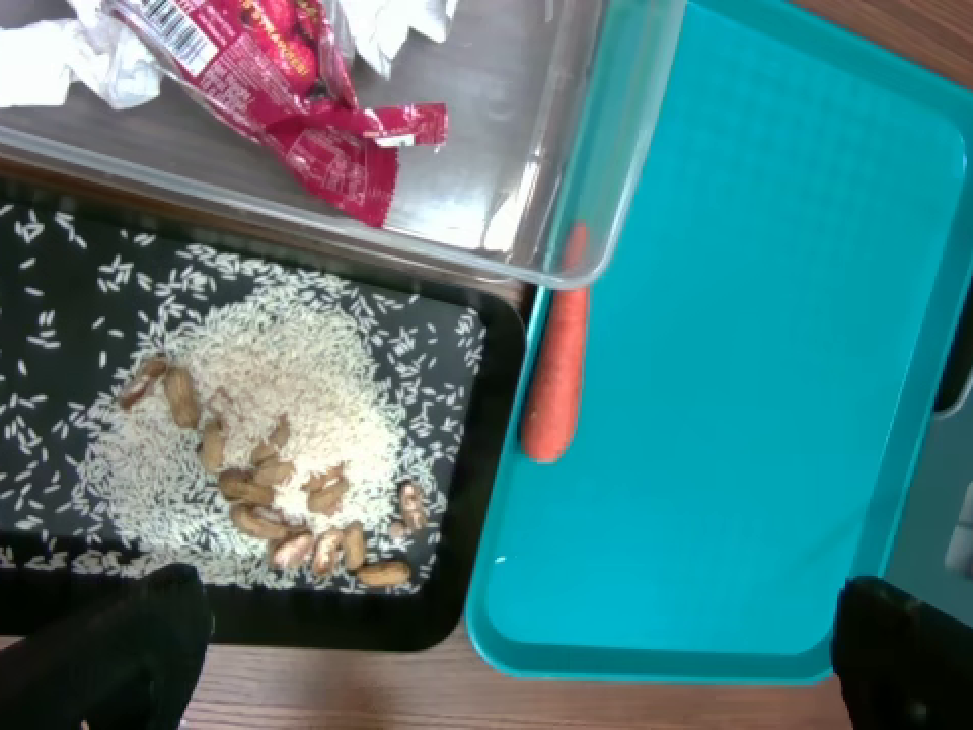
From the camera's perspective, is 'to the right of the orange carrot near [558, 368]' a wrong description of where the red wrapper near [252, 51] is? -> Yes.
Suppose the red wrapper near [252, 51] is pushed on its right side, camera view. Does it slide toward the orange carrot near [558, 368]? -> No.
Once the photo is flipped left to right, which side of the frame holds the teal tray near [676, 546], right or left? -> Left.
If each object's y is its pixel distance from the top edge of the image, which is farther from zero, the red wrapper near [252, 51] or the orange carrot near [558, 368]? -> The orange carrot.
